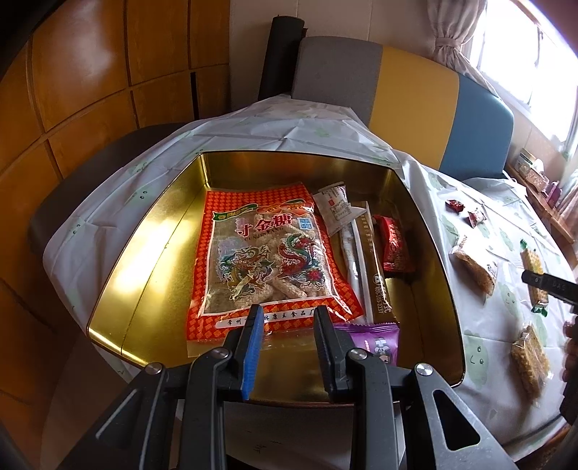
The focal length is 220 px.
<question>What depth would a depth sensor at the camera report for point (260, 126)? Measure in inches. Return JSON.</question>
<answer>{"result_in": 18.1}</answer>
<question>camera to the purple packet at (379, 342) distance pls
Measure in inches. Return JSON.</question>
<answer>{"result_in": 5.2}</answer>
<question>From this vantage point, how far off is the red packet at (396, 246)? Measure in inches. Return JSON.</question>
<answer>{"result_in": 8.1}</answer>
